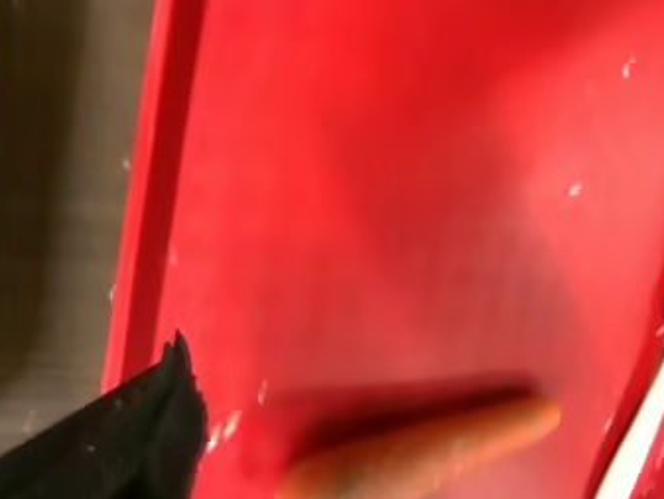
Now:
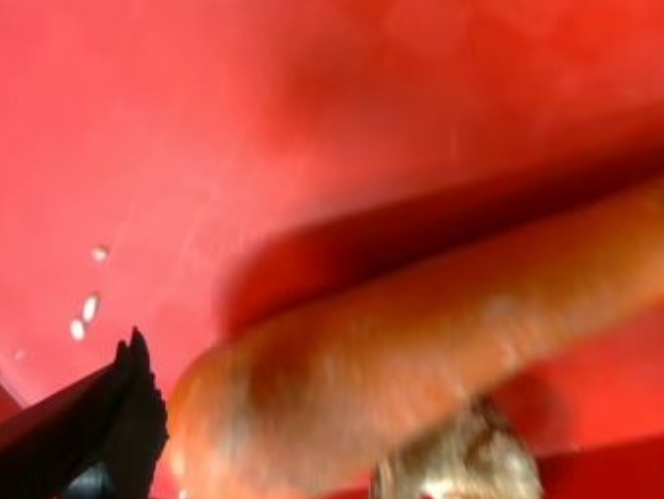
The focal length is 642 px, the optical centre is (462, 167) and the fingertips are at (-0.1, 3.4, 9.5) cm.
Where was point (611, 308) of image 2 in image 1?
[473, 463]
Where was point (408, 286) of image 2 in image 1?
[394, 445]
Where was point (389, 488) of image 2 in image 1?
out of view
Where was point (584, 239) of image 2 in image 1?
[466, 427]
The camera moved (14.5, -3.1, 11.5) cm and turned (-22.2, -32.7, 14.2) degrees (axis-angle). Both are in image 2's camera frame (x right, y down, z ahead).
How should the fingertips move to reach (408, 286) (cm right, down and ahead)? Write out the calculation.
Match in image 1: (394, 445)
Lens distortion: small
Corrected for the turn = (394, 445) rotated by (22.2, 32.7, -14.2) degrees = (819, 154)
Shift in x = 819 - 408 = 411 px
Pixels from centre = 819 - 462 = 357 px
Depth = (focal length * move right - pixels from centre * move ahead) / shift = (642 * 14.5 - 357 * 11.5) / 411 = (9309 - 4105.5) / 411 = 5203.5 / 411 = 12.7 cm
Right of the camera = (x - centre x) * depth / focal length = (408 - 462) * 12.7 / 642 = -1.1 cm
Down from the camera = (y - centre y) * depth / focal length = (286 - 167) * 12.7 / 642 = 2.4 cm
Offset = (right, down, depth) - fingertips = (-1.1, 2.4, 12.7) - (-0.1, 3.4, 9.5) = (-1.0, -1.0, 3.2) cm
Is that point where the fingertips would close? no
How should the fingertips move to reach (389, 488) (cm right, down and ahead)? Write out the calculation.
Match in image 1: out of view, so can't triangulate
Estimated depth ≈ 12.7 cm
Right of the camera = (x - centre x) * depth / focal length = (389 - 462) * 12.7 / 642 = -1.4 cm
Down from the camera = (y - centre y) * depth / focal length = (488 - 167) * 12.7 / 642 = 6.3 cm
Offset = (right, down, depth) - fingertips = (-1.4, 6.3, 12.7) - (-0.1, 3.4, 9.5) = (-1.3, 2.9, 3.2) cm
Is that point where the fingertips would close? no
